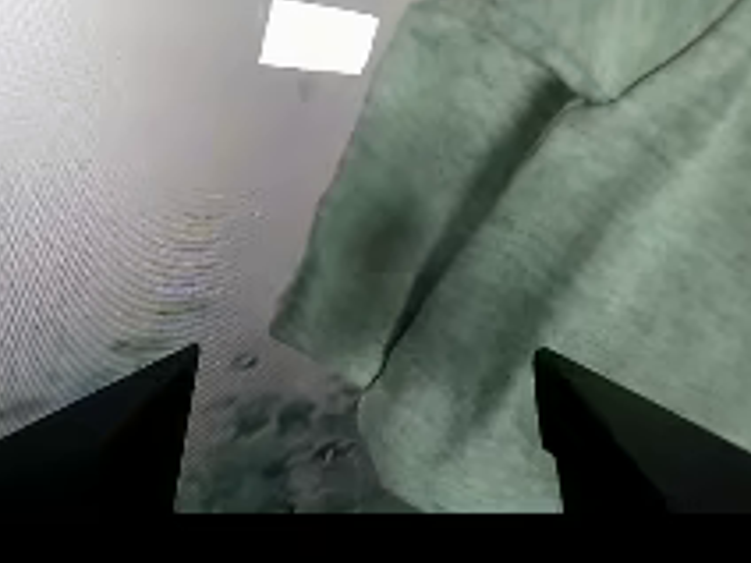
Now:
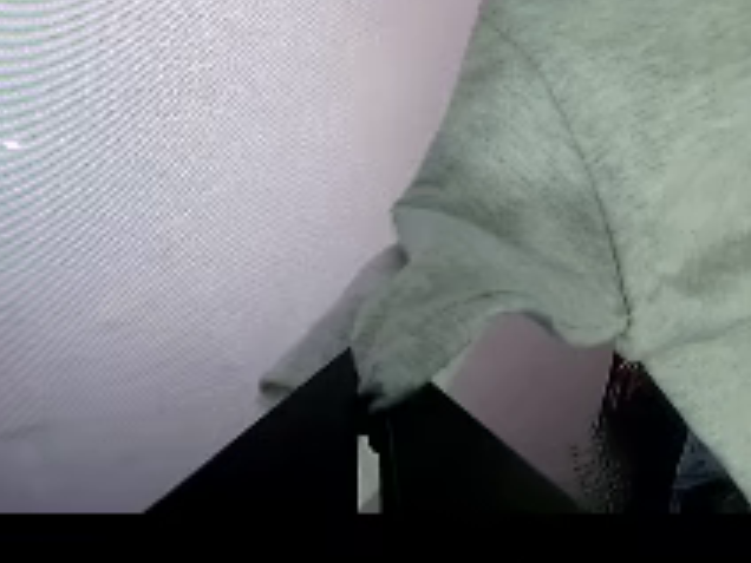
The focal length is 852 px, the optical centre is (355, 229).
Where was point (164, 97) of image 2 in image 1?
out of view
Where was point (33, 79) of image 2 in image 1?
out of view
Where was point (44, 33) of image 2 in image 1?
out of view
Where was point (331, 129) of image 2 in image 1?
out of view
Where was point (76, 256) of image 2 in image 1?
out of view
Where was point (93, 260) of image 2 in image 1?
out of view
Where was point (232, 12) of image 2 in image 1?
out of view
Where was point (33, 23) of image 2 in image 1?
out of view
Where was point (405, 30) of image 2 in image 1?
out of view
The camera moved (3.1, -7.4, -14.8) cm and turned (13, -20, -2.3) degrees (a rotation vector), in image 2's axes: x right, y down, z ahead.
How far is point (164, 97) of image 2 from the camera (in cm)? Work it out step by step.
Same point in image 1: out of view, so can't triangulate
Estimated depth ≈ 25.1 cm
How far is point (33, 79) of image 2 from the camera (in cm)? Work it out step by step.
Same point in image 1: out of view, so can't triangulate
Estimated depth ≈ 23.7 cm
